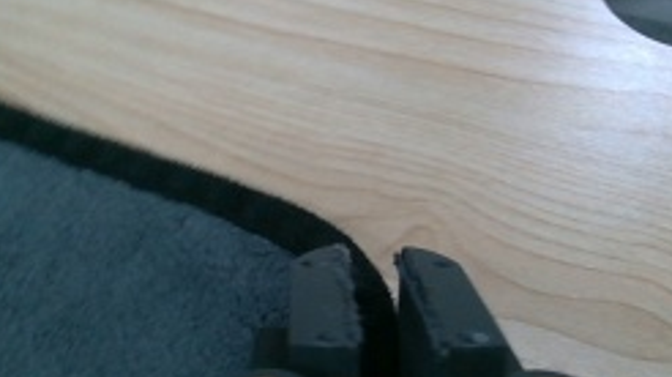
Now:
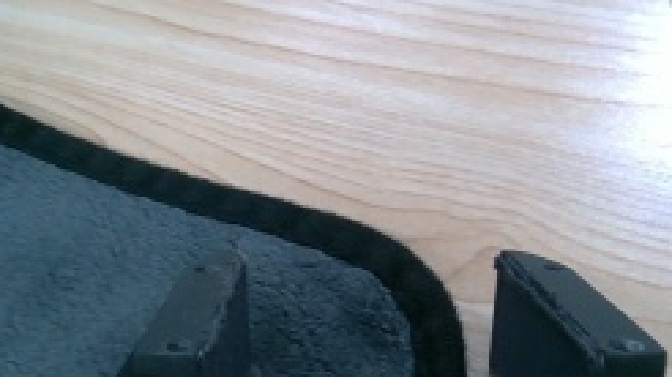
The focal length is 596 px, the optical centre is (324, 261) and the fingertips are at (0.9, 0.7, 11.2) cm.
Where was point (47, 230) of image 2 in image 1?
out of view
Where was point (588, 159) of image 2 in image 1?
[513, 140]
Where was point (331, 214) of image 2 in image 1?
[275, 198]
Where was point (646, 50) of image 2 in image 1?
[571, 31]
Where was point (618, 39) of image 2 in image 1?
[546, 18]
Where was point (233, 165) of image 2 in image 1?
[169, 139]
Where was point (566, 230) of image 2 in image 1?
[490, 210]
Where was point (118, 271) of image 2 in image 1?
[64, 249]
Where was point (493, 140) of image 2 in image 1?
[424, 118]
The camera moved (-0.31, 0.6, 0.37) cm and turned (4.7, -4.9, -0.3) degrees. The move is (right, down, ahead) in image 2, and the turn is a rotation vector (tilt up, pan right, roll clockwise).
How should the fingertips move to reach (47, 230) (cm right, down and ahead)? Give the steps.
In image 1: out of view, so can't triangulate
Depth: about 14.9 cm
Right of the camera = (x - centre x) * depth / focal length = (47 - 324) * 14.9 / 596 = -6.9 cm
Down from the camera = (y - centre y) * depth / focal length = (230 - 261) * 14.9 / 596 = -0.8 cm
From the fingertips = (right, down, depth) - fingertips = (-6.9, -0.8, 14.9) - (0.9, 0.7, 11.2) = (-7.8, -1.5, 3.7) cm
Is that point where the fingertips would close? no
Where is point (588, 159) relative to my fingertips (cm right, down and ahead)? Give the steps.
In image 1: (513, 140)
Lens distortion: small
Without the rotation = (513, 140) rotated by (-4.7, 4.9, 0.3) degrees = (568, 188)
Disparity in y = 188 - 159 = 29 px
Pixels from centre = 188 - 261 = -73 px
Depth = (focal length * move down - pixels from centre * move ahead) / disparity = (596 * 0.6 - (-73) * 0.37) / 29 = (357.6 - (-27.01)) / 29 = 384.61 / 29 = 13.3 cm
Right of the camera = (x - centre x) * depth / focal length = (588 - 324) * 13.3 / 596 = 5.9 cm
Down from the camera = (y - centre y) * depth / focal length = (159 - 261) * 13.3 / 596 = -2.3 cm
From the fingertips = (right, down, depth) - fingertips = (5.9, -2.3, 13.3) - (0.9, 0.7, 11.2) = (5.0, -3.0, 2.1) cm
Is that point where the fingertips would close? no
